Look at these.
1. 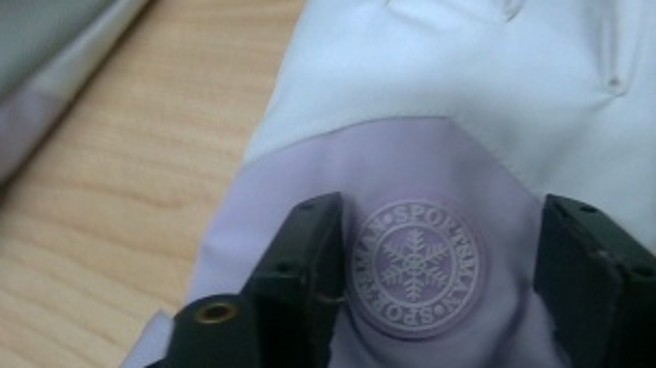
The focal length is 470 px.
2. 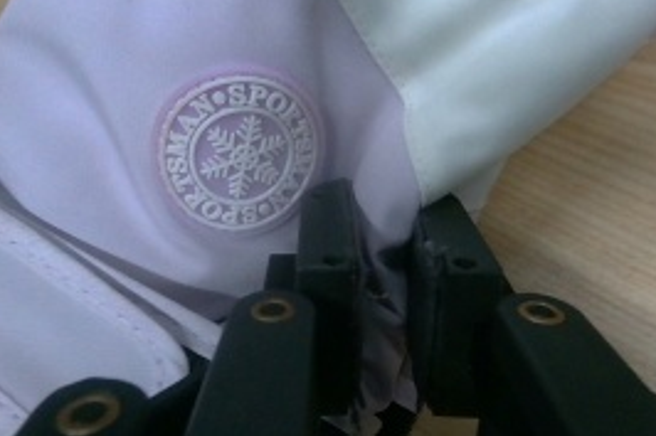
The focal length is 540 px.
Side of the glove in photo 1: right.
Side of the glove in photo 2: left.
